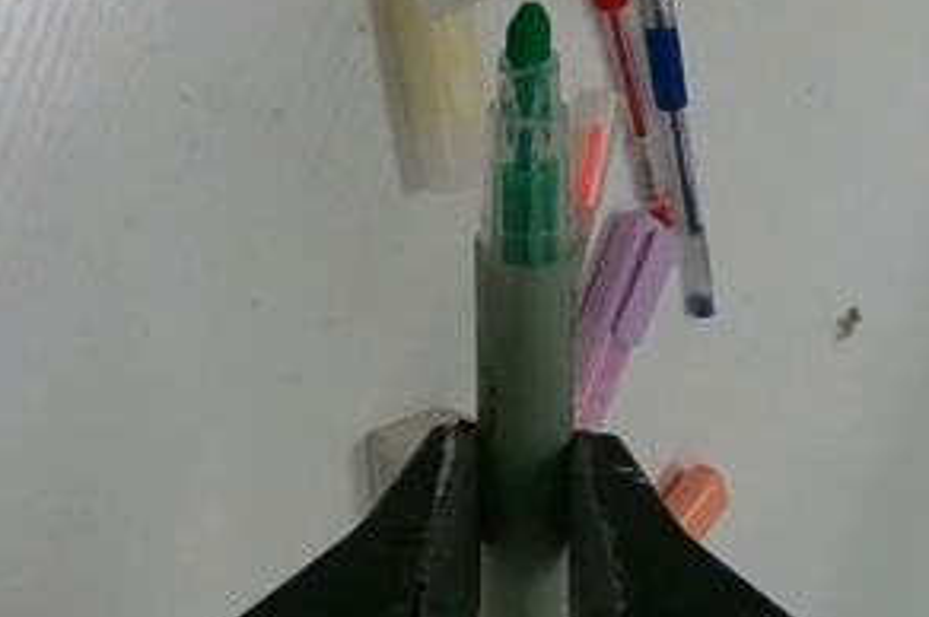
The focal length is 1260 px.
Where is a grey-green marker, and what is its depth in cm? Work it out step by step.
Position in the image: (526, 256)
Opposite edges: (478, 389), (571, 389)
Span in the image = 571 - 478 = 93 px
Physical span ≈ 1.0 cm
Distance = focal length × physical span / span in the image = 1260 × 1.0 / 93 = 13.5 cm
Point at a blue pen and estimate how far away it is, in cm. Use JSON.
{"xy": [663, 30], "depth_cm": 42.3}
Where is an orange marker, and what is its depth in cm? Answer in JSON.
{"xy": [691, 485], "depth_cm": 47.4}
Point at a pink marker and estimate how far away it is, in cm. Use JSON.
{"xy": [641, 252], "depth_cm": 42.6}
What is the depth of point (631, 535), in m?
0.10
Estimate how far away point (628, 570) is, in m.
0.10
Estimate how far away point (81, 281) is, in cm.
28.7
